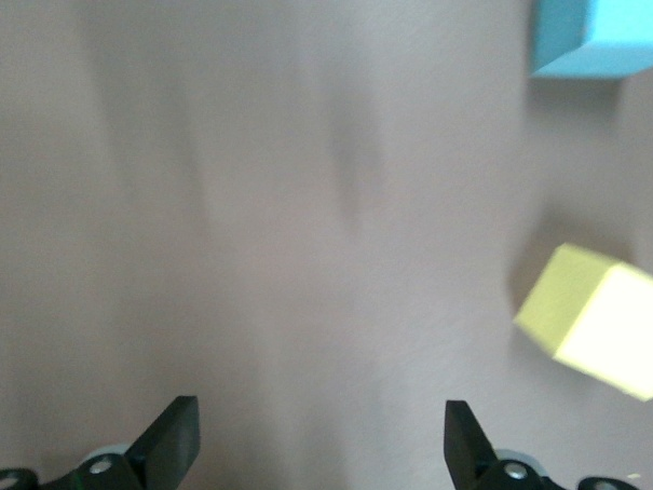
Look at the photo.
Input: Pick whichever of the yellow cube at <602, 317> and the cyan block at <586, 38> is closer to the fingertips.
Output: The yellow cube
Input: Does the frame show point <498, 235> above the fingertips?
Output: Yes
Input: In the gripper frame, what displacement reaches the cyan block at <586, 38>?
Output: 123 mm right, then 166 mm up, then 48 mm forward
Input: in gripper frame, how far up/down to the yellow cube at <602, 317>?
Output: 27 mm up
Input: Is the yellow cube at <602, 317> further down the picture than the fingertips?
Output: No
